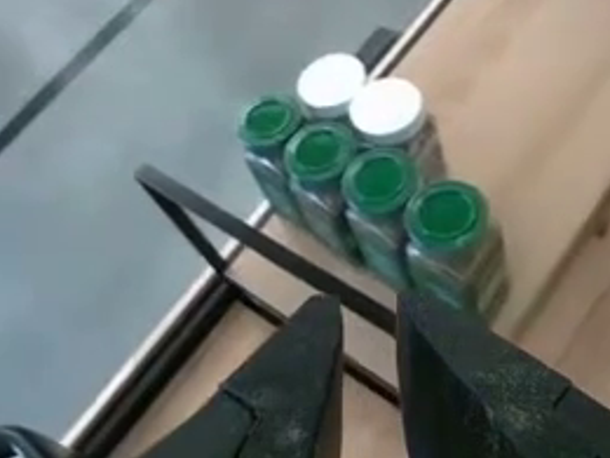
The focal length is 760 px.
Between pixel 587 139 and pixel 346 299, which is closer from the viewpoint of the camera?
pixel 346 299

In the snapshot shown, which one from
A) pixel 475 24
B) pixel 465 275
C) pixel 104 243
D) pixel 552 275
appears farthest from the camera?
pixel 104 243

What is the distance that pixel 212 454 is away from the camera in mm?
63

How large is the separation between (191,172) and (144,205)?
0.13m

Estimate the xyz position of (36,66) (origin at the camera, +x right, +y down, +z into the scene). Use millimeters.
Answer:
(-761, -459, 2114)

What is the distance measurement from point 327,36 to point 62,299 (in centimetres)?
87.4

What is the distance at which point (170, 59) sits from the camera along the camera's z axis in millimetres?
1966

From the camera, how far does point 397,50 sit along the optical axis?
2.158ft

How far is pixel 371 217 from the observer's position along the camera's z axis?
423mm

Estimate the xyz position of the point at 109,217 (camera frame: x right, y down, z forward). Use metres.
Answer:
(-0.450, -0.028, 1.736)

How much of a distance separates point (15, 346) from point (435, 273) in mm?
1401

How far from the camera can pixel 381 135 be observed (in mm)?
446

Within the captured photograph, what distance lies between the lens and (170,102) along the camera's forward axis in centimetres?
187.8

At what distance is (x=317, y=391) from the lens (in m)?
0.07

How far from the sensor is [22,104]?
204.5 centimetres

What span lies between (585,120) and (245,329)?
11.44 inches

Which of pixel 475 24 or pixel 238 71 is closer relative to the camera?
pixel 475 24

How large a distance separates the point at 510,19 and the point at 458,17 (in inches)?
1.66

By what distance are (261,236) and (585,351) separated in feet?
0.78

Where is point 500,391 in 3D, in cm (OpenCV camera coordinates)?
(1.9, 1.6, 7.4)

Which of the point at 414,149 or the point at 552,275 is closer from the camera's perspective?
the point at 414,149

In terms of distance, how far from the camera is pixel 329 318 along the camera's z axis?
96 mm

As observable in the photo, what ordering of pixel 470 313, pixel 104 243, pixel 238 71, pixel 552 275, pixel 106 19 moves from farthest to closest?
pixel 106 19 → pixel 238 71 → pixel 104 243 → pixel 552 275 → pixel 470 313
